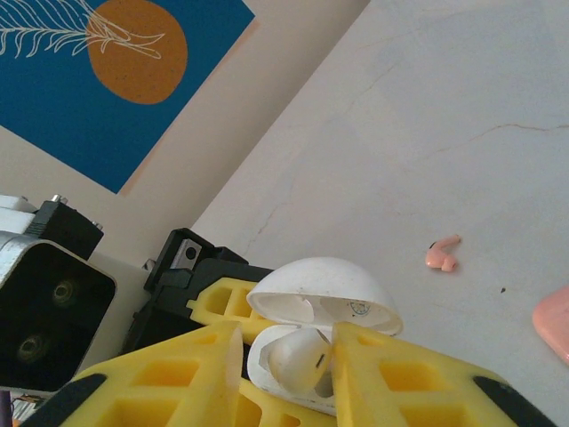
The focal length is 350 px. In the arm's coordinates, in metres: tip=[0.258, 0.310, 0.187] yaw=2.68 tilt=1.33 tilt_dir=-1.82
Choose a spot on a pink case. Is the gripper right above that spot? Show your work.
Pink case: pixel (553, 322)
Spot straight below the gripper: below the picture
Offset right in the picture ~ 0.054 m
Offset up in the picture ~ 0.048 m
Picture right, in the arm's axes = (cos(yaw), sin(yaw)) = (cos(2.68), sin(2.68)) = (-0.895, 0.445)
Picture up, in the arm's axes = (-sin(yaw), cos(yaw)) = (-0.445, -0.895)
Move = offset right * picture right + offset up * picture up = 0.054 * (-0.895, 0.445) + 0.048 * (-0.445, -0.895) = (-0.070, -0.019) m
New position = tip + move = (0.258, 0.310) + (-0.070, -0.019) = (0.188, 0.291) m
Length of the move = sqrt((-0.070)**2 + (-0.019)**2) = 0.073 m
Lined up (within 0.02 m)? 0.073 >= 0.02, so no
